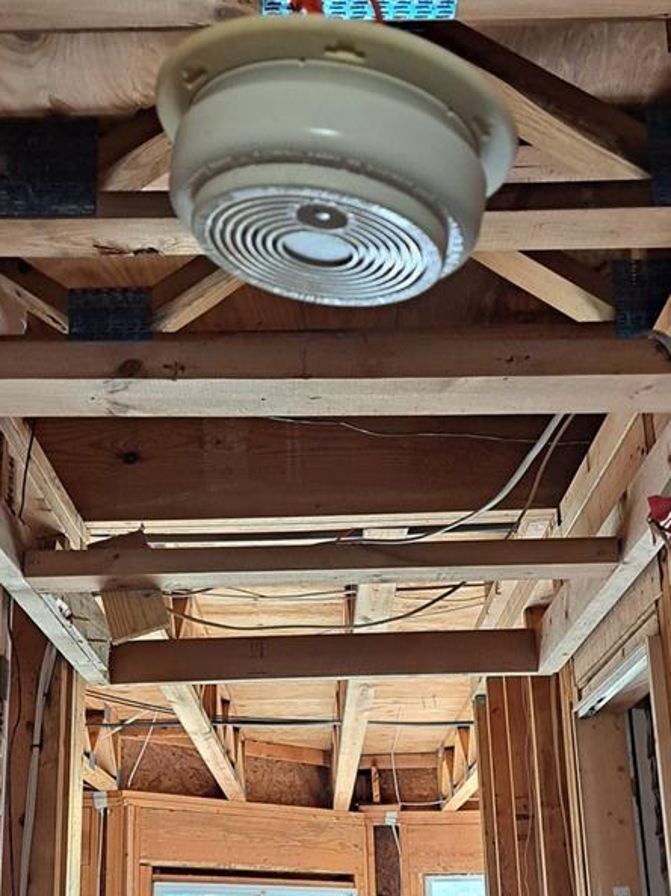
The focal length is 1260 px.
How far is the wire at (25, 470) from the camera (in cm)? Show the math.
Edge pixels: (26, 424), (26, 515)
Physical size ≈ 14.2 cm
Apparent size = 515 − 424 = 91 px
Distance from the camera = focal length × physical size ÷ apparent size = 1260 × 14.2 ÷ 91 = 196.6 cm
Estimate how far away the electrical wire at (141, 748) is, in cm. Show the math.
Edge pixels: (145, 717), (133, 790)
Physical size ≈ 38.0 cm
Apparent size = √((145 − 133)² + (790 − 717)²) = 74 px
Distance from the camera = focal length × physical size ÷ apparent size = 1260 × 38.0 ÷ 74 = 647.0 cm
